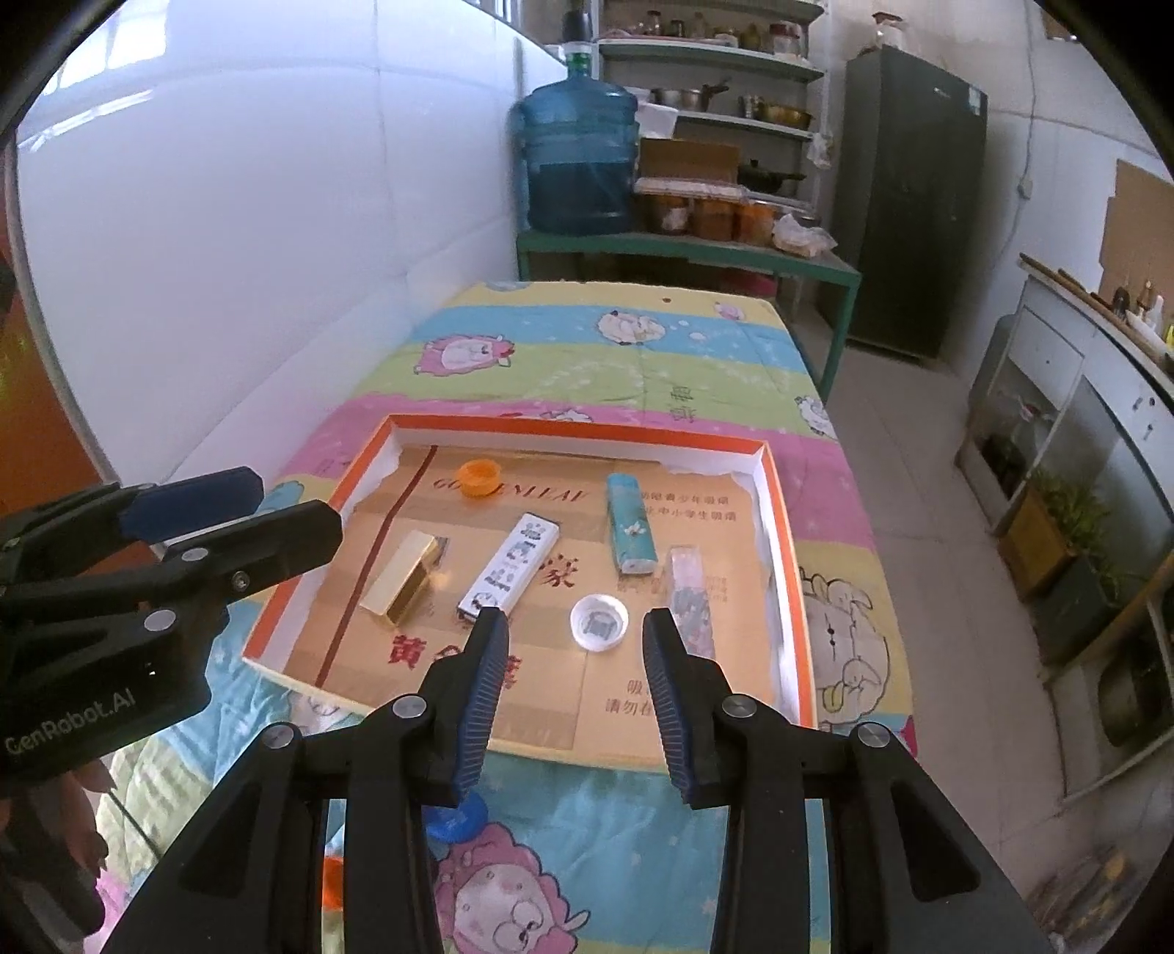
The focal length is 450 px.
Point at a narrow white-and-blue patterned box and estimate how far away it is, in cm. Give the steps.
Position in the image: (509, 569)
Edges: (491, 558), (528, 584)
Apparent size = sqrt((528 - 491)^2 + (584 - 558)^2) = 45 px
Real size ≈ 2.7 cm
Distance = focal length * real size / apparent size = 450 * 2.7 / 45 = 27.0 cm
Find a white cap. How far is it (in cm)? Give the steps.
Position in the image: (599, 623)
Edges: (569, 623), (628, 623)
Apparent size = 628 - 569 = 59 px
Real size ≈ 3.2 cm
Distance = focal length * real size / apparent size = 450 * 3.2 / 59 = 24.4 cm
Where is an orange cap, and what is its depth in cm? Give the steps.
Position in the image: (479, 478)
Edges: (454, 482), (501, 475)
Apparent size = sqrt((501 - 454)^2 + (482 - 475)^2) = 48 px
Real size ≈ 3.4 cm
Distance = focal length * real size / apparent size = 450 * 3.4 / 48 = 31.9 cm
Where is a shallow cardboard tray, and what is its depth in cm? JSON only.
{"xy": [785, 529], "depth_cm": 25.5}
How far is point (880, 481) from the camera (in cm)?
108.9
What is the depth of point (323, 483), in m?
0.34
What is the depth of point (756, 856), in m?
0.04
